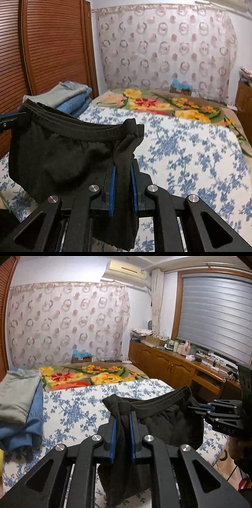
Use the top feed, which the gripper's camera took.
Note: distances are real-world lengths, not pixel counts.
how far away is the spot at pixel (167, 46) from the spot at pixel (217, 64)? ~752 millimetres
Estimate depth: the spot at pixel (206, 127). That's 407 millimetres.
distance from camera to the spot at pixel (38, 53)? The camera is 724 millimetres from the spot at pixel (38, 53).
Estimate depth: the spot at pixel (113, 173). About 93 millimetres from the camera.
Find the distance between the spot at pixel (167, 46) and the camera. About 1582 millimetres.
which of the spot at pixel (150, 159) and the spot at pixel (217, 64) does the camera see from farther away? the spot at pixel (217, 64)
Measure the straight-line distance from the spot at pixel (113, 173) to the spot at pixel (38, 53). I get 1025 millimetres.
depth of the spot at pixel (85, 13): The depth is 1061 millimetres.
